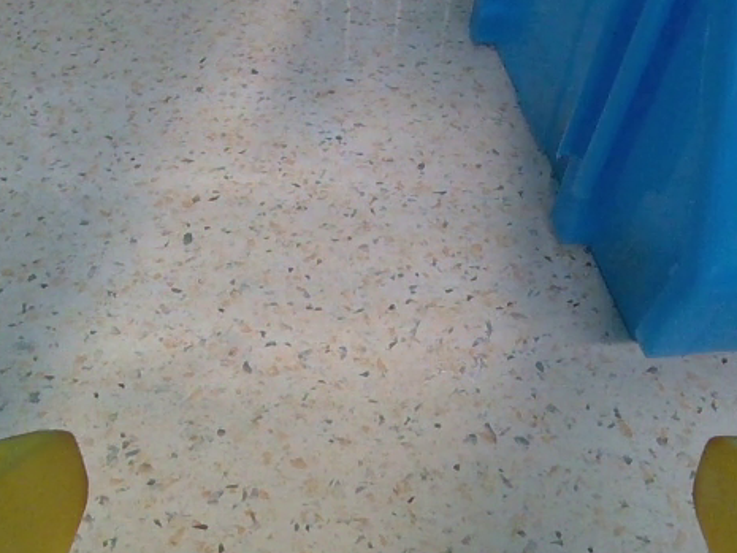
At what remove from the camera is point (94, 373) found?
7.25 inches

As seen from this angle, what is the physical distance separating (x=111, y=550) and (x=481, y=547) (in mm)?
92

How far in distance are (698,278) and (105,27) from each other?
291mm

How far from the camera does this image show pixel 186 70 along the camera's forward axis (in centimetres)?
28.3

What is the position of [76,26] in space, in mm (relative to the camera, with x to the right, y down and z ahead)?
(-146, -125, 302)

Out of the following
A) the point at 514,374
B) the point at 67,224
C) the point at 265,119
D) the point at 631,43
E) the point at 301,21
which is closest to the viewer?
the point at 631,43

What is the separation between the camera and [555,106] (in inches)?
9.15

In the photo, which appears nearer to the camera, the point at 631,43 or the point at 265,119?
the point at 631,43

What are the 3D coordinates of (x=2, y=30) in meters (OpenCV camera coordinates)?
(-0.180, -0.121, 0.297)

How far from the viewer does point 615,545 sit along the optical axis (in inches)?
6.34

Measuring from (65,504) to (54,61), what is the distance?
10.00 inches

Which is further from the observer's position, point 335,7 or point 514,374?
point 335,7

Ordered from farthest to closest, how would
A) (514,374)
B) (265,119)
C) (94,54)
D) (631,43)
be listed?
1. (94,54)
2. (265,119)
3. (514,374)
4. (631,43)

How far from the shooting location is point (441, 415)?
0.181 meters

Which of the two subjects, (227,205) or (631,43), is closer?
(631,43)

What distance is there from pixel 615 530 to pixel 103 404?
0.144 metres

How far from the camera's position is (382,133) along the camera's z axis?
26.0 cm

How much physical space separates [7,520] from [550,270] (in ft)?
0.591

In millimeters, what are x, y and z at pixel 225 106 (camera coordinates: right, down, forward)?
(-62, -74, 267)

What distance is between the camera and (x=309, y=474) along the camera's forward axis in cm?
16.9

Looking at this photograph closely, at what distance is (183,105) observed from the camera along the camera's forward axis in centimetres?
26.6

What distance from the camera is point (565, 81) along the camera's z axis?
0.716ft

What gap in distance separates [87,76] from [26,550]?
24.5 centimetres
